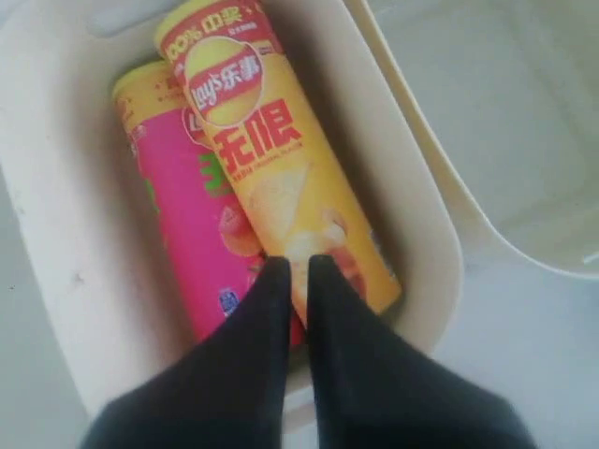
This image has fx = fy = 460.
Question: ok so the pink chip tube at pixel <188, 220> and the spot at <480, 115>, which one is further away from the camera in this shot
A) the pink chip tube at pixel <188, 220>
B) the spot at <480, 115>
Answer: B

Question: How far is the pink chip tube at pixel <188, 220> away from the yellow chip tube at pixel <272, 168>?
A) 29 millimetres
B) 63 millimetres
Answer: B

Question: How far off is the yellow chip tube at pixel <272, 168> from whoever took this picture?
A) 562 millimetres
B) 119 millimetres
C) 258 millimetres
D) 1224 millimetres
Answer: C

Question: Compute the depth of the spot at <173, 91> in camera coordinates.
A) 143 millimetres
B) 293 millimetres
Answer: B

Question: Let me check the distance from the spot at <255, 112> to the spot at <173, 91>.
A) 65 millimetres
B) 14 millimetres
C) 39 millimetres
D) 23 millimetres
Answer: A

